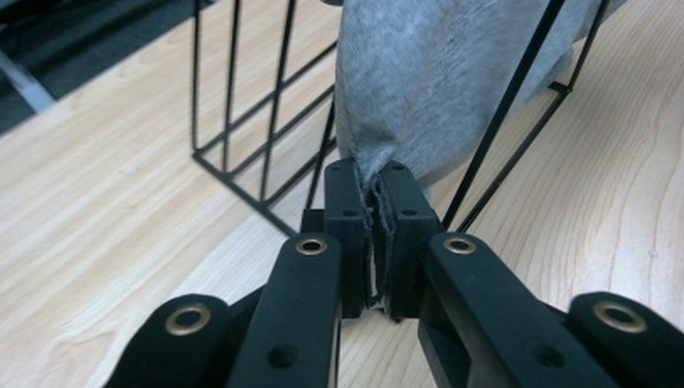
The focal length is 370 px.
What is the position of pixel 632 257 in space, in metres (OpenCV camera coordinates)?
(0.148, 0.032, 0.185)

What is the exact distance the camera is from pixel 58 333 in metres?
0.180

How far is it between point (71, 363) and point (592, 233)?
270mm

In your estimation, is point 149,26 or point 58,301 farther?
point 149,26

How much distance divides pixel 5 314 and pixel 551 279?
280 mm

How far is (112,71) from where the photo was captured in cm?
28.8

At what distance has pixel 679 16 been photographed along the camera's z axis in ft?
0.919

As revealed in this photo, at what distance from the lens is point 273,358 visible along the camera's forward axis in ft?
0.171

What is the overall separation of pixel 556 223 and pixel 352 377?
0.134m

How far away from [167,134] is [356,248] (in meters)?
0.213

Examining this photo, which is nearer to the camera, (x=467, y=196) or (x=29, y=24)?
(x=467, y=196)

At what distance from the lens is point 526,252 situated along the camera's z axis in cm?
19.0

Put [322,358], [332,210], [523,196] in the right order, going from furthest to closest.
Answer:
[523,196], [332,210], [322,358]

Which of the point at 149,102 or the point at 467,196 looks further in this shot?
the point at 149,102

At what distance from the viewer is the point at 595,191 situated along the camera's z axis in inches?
8.11

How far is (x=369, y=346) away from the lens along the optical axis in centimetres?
17.0

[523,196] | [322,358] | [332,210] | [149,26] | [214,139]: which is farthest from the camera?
[149,26]

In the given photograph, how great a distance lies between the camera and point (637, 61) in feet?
0.844

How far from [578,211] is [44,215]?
31.1 cm

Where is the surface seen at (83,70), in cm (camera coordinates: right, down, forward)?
(-92.3, -44.2, 128.7)

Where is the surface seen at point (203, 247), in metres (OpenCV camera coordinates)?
(-0.077, 0.030, 0.202)

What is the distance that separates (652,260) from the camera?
18.4 cm

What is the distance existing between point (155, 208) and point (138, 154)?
0.048 metres
